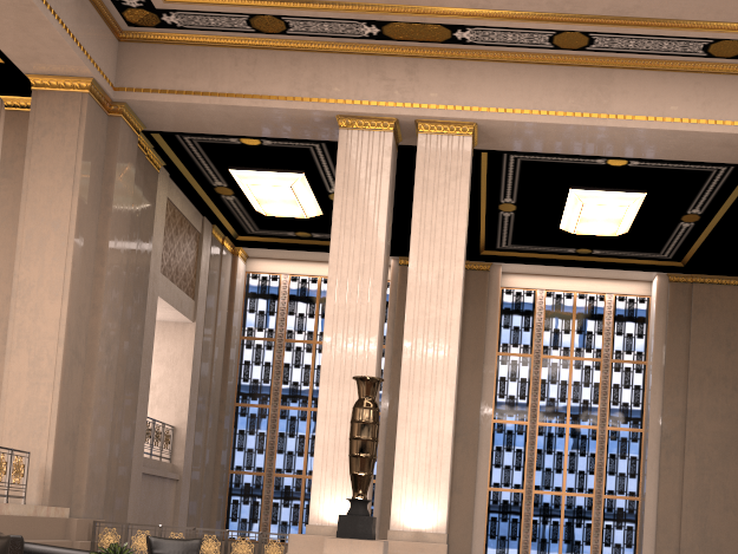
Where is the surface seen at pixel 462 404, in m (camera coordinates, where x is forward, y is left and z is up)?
(19.67, -1.77, -2.40)

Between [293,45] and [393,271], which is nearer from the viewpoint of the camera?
[293,45]

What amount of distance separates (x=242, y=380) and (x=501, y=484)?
18.1 ft

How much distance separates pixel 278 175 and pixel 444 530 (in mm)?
6645

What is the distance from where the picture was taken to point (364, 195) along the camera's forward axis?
13.7 m

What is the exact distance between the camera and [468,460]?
19392mm

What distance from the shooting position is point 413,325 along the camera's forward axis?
1325 centimetres

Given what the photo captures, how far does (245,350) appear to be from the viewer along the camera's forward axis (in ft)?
68.9

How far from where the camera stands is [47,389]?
42.0 feet

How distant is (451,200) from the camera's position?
13.6m

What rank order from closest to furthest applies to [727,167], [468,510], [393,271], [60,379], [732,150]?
[60,379] → [732,150] → [727,167] → [468,510] → [393,271]

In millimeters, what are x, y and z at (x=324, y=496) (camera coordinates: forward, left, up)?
(12843, 573, -2725)

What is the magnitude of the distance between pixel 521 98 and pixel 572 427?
27.4ft

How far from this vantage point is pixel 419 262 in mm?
13452

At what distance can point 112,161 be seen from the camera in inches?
559

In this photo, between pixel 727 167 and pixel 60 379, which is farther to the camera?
pixel 727 167

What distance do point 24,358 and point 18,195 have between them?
240 centimetres

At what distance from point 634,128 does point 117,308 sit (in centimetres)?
712

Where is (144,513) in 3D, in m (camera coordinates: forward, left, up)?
(16.22, 3.52, -3.68)

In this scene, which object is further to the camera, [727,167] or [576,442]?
[576,442]

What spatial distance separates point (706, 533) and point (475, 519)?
14.3ft

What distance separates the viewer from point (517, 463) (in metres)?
19.9

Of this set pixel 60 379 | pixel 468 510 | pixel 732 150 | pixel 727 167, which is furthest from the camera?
pixel 468 510
